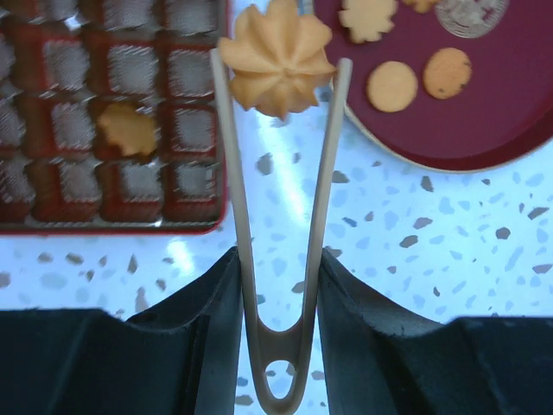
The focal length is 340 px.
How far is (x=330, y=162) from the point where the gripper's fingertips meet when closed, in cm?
4.7

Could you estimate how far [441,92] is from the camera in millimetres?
299

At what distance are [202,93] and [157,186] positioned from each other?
0.08m

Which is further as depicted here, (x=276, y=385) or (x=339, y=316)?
(x=276, y=385)

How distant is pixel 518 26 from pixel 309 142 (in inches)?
8.47

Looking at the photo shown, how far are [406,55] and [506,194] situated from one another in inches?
7.30

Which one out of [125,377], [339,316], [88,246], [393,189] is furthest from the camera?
[393,189]

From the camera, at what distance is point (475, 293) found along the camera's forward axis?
387 mm

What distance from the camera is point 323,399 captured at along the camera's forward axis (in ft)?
1.28

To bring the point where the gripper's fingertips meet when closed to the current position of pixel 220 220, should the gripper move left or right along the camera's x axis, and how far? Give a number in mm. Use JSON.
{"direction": "left", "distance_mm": 44}

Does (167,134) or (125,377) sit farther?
(167,134)

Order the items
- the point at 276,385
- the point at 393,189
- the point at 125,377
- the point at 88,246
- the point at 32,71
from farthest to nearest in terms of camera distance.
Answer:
the point at 276,385 → the point at 393,189 → the point at 88,246 → the point at 32,71 → the point at 125,377

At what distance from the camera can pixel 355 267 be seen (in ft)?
1.14

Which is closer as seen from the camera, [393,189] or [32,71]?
[32,71]

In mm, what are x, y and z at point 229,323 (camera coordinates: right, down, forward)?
(-16, 33, 102)

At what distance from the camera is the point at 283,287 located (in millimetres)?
338

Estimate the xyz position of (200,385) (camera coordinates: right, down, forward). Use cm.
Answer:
(-1.7, 3.5, 6.8)

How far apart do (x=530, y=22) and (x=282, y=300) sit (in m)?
0.34

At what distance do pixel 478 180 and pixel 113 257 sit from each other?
1.175 feet

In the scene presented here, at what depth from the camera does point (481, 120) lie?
32.1 cm

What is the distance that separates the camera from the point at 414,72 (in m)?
0.29

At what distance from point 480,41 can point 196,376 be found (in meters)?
0.35

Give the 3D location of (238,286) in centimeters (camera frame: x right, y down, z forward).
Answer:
(-1.6, 2.6, 11.8)

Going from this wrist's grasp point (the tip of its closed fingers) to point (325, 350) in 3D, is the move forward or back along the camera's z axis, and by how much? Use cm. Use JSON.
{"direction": "back", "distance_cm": 2.9}

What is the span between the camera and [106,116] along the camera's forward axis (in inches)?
9.31

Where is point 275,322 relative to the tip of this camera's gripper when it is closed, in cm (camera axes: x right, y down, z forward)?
(-0.7, 9.5, 19.8)

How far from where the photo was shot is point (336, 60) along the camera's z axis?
280 millimetres
